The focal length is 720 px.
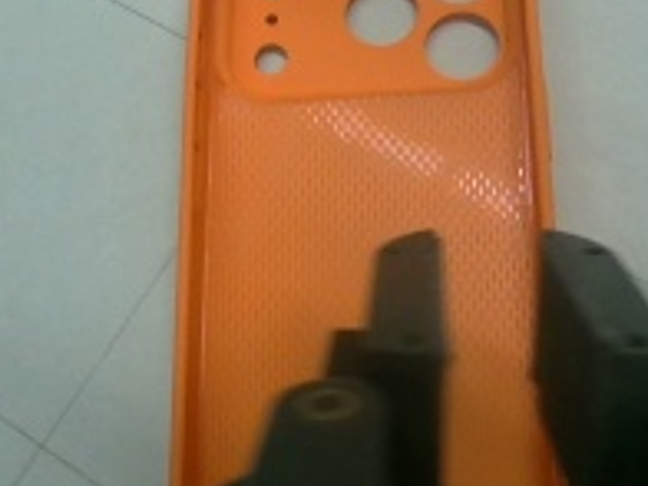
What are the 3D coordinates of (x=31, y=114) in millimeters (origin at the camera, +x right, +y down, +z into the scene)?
(-68, -30, 180)

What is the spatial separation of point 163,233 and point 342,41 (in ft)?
0.196

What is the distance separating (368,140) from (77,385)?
0.267 feet

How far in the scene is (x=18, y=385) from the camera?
0.530ft

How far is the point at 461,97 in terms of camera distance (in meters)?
0.159

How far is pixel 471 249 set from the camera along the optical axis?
14.9cm

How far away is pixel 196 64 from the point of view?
0.557ft

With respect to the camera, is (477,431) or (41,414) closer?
(477,431)

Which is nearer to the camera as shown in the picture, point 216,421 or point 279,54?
point 216,421

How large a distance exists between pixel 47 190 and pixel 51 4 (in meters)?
0.049

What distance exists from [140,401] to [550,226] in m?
0.093

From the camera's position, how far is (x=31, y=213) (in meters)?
0.172

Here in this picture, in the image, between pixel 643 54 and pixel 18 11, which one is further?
pixel 18 11

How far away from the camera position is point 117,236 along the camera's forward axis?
16.7cm

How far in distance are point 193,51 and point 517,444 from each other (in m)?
0.112

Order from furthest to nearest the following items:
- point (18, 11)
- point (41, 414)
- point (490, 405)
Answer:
point (18, 11), point (41, 414), point (490, 405)

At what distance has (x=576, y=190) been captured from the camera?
0.488 ft

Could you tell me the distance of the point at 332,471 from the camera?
0.210 feet

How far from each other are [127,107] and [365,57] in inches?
2.23

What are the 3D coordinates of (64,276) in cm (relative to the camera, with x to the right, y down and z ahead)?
(-5.6, 0.7, 16.6)

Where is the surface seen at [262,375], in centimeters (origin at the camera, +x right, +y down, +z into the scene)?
(-1.2, 2.7, 15.1)

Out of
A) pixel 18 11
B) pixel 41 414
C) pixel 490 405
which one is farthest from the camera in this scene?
pixel 18 11

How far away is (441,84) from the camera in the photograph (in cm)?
16.1
